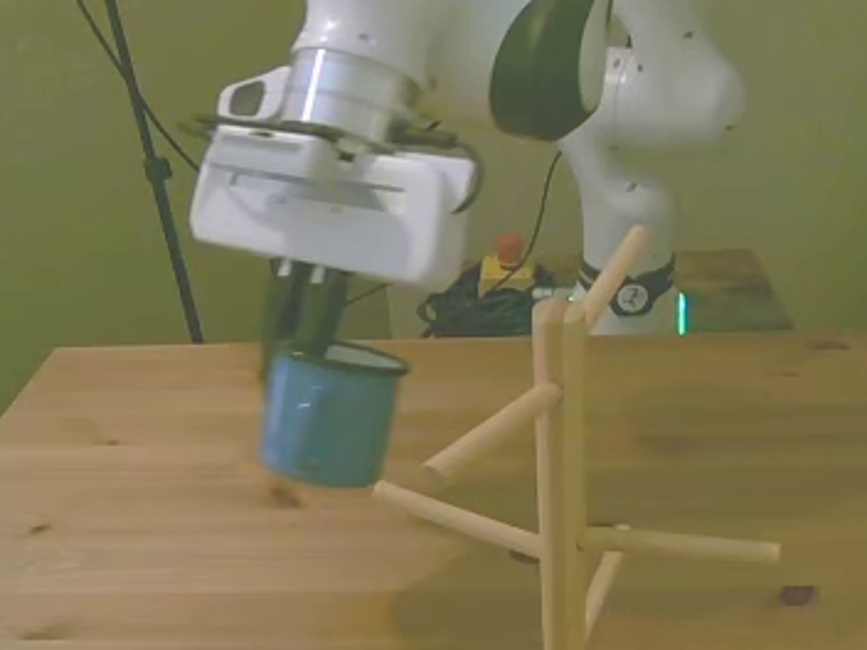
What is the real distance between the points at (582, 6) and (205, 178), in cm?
27.5
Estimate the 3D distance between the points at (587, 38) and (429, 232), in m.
0.188
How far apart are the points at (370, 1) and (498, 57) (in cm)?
9.5
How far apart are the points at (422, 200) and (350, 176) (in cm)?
5.9
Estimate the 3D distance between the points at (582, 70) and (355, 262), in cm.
20.2
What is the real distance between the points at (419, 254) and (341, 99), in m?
0.108
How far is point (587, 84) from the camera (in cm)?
64.5
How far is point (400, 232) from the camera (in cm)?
57.0
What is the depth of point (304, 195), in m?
0.608
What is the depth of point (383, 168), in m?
0.580
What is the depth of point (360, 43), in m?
0.578
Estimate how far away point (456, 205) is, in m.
0.583
